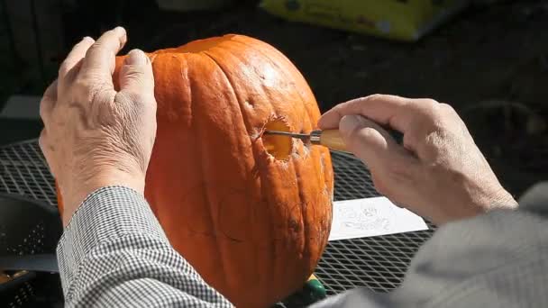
How far is the white paper at (371,219) from the checkered sleeve cuff at (104,225)?
=> 0.6 meters.
Is it the checkered sleeve cuff at (104,225) or the white paper at (371,219) that's closer to the camera?
=> The checkered sleeve cuff.
How far back from the lens is the spot at (195,124)?
=> 1.2 meters.
Which has the larger distance to the camera, the spot at (305,117) or the spot at (403,122)?
=> The spot at (305,117).
